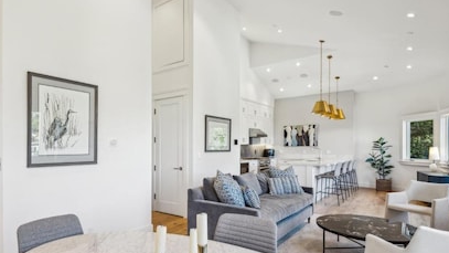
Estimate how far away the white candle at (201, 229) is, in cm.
97.1
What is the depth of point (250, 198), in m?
3.85
